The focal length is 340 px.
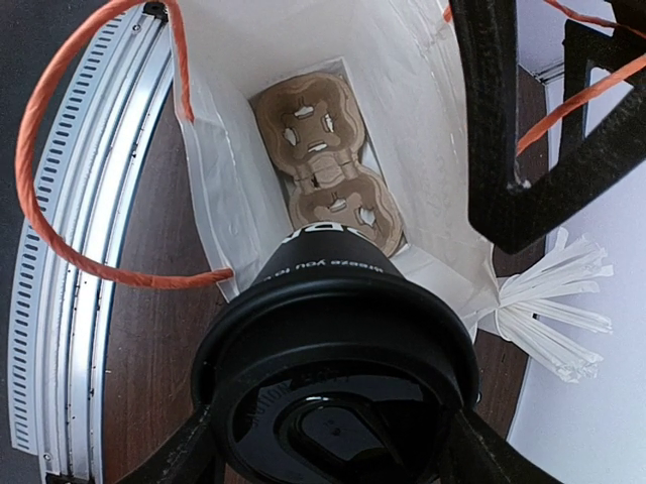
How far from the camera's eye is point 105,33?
1.028ft

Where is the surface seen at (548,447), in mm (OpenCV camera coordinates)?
(432, 407, 488)

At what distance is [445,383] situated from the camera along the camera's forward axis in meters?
0.075

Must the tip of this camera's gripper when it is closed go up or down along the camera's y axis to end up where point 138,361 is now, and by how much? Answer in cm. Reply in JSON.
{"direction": "down", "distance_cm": 8.2}

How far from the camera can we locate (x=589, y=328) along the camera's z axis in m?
0.336

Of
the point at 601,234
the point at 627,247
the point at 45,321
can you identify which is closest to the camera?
the point at 45,321

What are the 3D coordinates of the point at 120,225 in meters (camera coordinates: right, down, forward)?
(-0.226, -0.015, 0.327)

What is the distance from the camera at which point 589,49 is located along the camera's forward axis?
0.324 ft

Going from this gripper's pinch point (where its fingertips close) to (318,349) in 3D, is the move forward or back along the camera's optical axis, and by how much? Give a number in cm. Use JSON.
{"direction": "back", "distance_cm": 2.0}

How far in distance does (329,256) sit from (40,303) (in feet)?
1.219

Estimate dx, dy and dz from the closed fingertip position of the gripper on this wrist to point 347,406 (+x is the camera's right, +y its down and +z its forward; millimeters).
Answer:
(3, -12, -13)

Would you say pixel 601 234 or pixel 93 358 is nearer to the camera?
pixel 93 358

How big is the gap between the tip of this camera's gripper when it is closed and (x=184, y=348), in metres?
0.311

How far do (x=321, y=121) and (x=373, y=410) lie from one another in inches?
12.74

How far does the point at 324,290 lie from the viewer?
82mm

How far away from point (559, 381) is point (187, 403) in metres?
0.646

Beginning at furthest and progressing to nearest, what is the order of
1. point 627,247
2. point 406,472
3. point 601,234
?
point 601,234 > point 627,247 > point 406,472

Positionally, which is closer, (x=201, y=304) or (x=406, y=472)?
(x=406, y=472)

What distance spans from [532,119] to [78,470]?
38.63 inches

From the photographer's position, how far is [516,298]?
393 mm

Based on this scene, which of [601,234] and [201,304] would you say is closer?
[201,304]

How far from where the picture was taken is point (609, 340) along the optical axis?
450 millimetres

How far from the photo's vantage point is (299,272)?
0.280 ft

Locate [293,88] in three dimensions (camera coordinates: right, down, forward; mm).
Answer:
(-37, -162, 343)

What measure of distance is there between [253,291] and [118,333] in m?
0.330

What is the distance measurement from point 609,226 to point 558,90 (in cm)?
36.1

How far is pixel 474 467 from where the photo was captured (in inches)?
2.41
